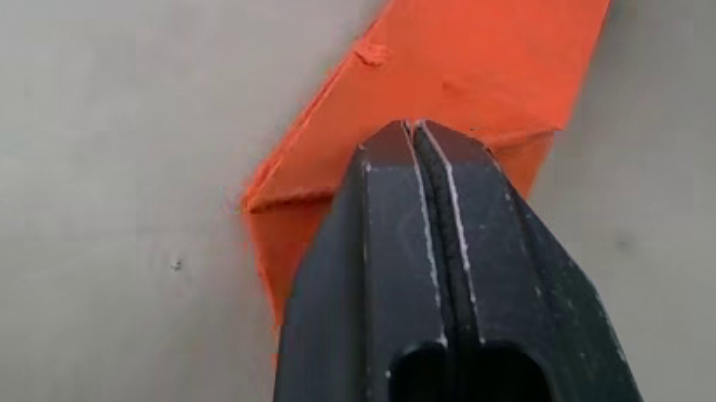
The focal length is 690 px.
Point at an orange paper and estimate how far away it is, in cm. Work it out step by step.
Pixel: (481, 42)
Endpoints: (370, 28), (543, 158)
Size in pixels = √((543 - 370)² + (158 - 28)²) = 216 px
True size ≈ 3.7 cm
Distance = focal length · true size / size in pixels = 690 · 3.7 / 216 = 11.8 cm
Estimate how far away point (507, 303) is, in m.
0.061
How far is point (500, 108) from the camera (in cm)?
11.5
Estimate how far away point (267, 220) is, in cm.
9.9
